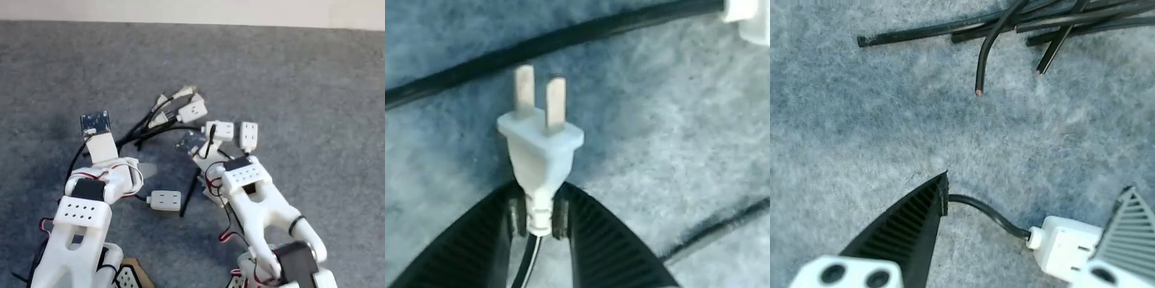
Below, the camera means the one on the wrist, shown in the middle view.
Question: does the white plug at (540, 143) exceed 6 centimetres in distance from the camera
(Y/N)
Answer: Y

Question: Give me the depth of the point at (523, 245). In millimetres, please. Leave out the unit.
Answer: 130

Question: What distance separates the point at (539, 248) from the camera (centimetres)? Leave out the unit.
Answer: 12.9

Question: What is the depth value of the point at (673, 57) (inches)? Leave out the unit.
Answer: 4.5

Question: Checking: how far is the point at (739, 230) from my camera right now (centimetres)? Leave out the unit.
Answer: 14.1

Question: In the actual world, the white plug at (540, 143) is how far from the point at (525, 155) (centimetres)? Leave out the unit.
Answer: 0.8

